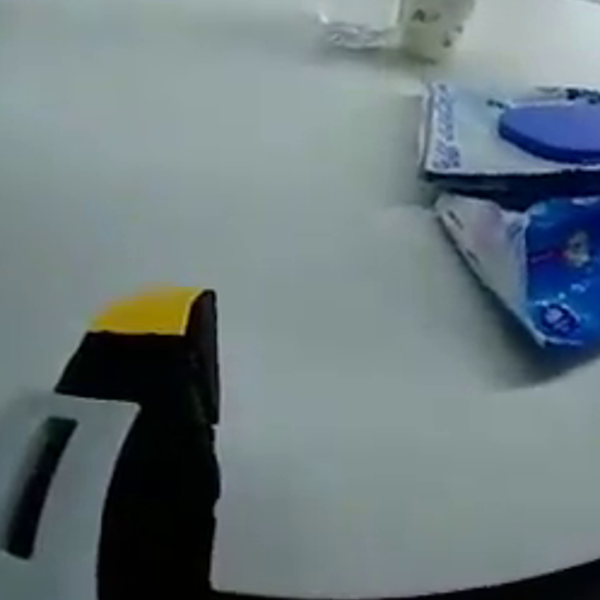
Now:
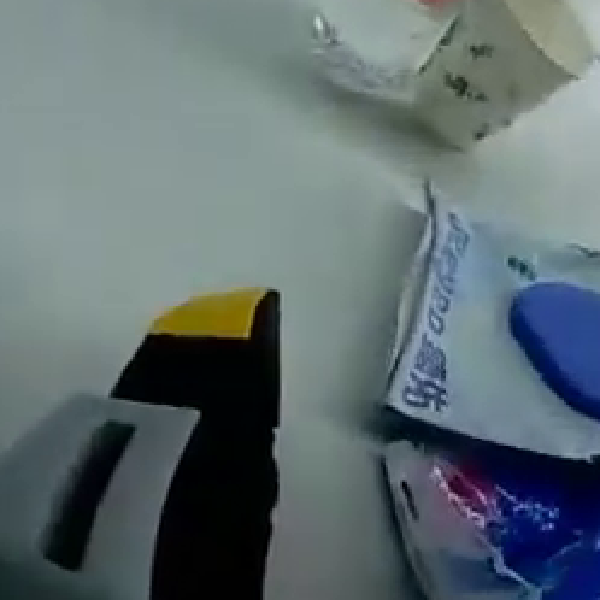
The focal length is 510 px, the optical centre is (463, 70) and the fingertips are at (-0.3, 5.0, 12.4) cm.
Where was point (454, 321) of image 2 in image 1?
[459, 134]
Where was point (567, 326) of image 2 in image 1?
[541, 124]
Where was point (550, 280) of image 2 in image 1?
[521, 106]
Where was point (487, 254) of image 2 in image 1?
[472, 102]
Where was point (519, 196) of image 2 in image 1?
[492, 76]
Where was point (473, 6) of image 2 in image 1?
out of view
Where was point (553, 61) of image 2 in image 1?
out of view
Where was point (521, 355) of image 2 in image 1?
[513, 146]
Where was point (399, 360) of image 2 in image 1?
[426, 152]
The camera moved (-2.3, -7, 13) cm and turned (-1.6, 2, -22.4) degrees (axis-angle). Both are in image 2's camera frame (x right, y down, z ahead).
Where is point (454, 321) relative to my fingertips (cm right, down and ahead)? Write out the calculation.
Same point in image 1: (459, 134)
Lens distortion: too large to triangulate
Estimated depth ≈ 17.2 cm
Right of the camera ≈ -0.3 cm
Down from the camera ≈ 9.3 cm
Offset = (right, down, depth) - fingertips = (-0.3, 9.3, 17.2) - (-0.3, 5.0, 12.4) = (0.0, 4.3, 4.8) cm
Between the fingers? no
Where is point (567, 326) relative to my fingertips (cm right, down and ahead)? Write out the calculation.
Same point in image 1: (541, 124)
Lens distortion: too large to triangulate
Estimated depth ≈ 18.9 cm
Right of the camera ≈ 4.3 cm
Down from the camera ≈ 10.6 cm
Offset = (right, down, depth) - fingertips = (4.3, 10.6, 18.9) - (-0.3, 5.0, 12.4) = (4.6, 5.6, 6.5) cm
Between the fingers? no
